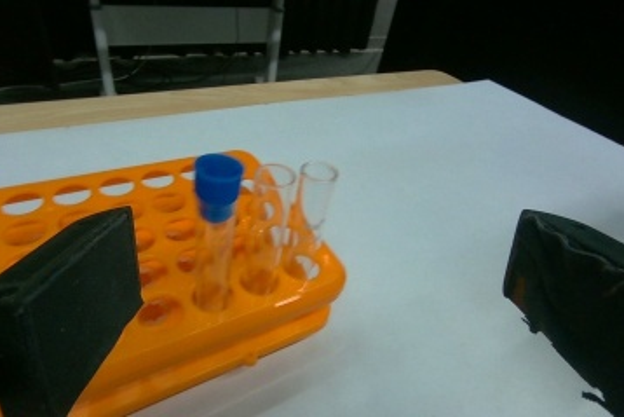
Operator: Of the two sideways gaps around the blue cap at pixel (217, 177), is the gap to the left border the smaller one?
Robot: yes
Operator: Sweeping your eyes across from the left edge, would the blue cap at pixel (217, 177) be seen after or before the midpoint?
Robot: before
